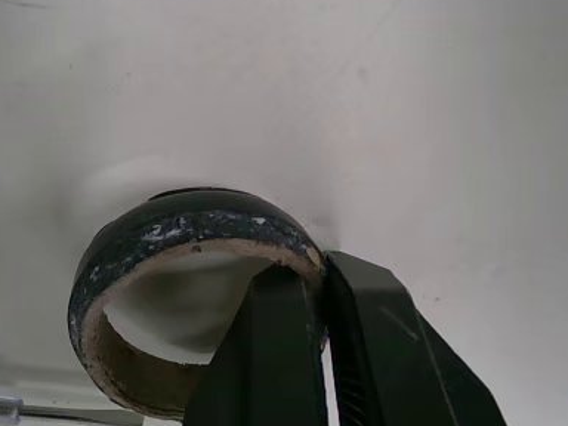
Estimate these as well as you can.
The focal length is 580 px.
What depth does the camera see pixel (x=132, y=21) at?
3.2 in
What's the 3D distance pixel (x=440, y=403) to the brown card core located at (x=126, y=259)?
1.7 in
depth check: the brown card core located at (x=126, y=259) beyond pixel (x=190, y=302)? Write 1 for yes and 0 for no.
0
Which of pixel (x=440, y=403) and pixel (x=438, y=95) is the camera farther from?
pixel (x=438, y=95)
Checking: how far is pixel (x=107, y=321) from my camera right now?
3.6 in
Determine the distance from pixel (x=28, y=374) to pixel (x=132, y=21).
2.7 in
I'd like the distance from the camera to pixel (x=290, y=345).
2.7 in
